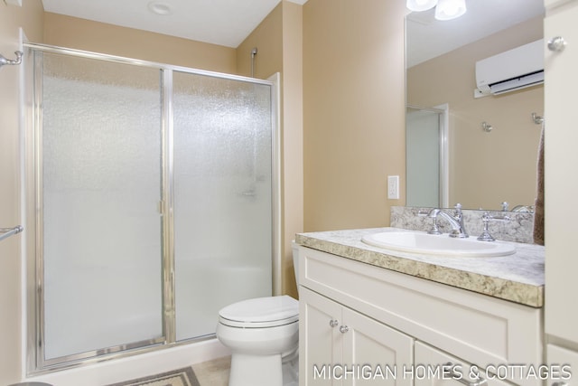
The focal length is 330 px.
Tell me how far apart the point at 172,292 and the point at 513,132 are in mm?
2000

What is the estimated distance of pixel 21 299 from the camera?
5.67 feet

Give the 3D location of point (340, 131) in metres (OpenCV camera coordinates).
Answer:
(0.30, -0.37, 2.00)

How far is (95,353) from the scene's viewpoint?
6.43 ft

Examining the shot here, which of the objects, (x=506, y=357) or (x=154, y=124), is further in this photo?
(x=154, y=124)

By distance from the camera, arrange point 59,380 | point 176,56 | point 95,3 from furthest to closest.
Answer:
point 176,56
point 95,3
point 59,380

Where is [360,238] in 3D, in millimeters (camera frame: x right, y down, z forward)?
(267, 168, 1243)

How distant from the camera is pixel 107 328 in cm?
200

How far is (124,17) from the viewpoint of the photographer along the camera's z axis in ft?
8.41

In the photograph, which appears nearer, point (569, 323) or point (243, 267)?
point (569, 323)

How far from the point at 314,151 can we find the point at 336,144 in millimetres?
259

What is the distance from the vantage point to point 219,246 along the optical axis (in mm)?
2293

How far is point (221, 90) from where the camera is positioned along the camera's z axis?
2.31 m

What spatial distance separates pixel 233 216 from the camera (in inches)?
91.8

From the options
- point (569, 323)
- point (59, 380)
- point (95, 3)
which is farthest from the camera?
point (95, 3)

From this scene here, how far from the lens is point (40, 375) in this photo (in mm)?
1804

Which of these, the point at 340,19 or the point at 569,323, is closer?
the point at 569,323

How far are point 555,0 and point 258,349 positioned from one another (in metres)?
1.59

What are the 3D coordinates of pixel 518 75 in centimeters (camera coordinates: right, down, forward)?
(81, -41, 117)

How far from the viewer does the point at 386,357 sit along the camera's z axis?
0.94 m

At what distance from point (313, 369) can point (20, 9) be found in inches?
87.4

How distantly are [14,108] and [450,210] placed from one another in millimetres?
2071

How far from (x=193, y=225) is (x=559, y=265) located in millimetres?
1952
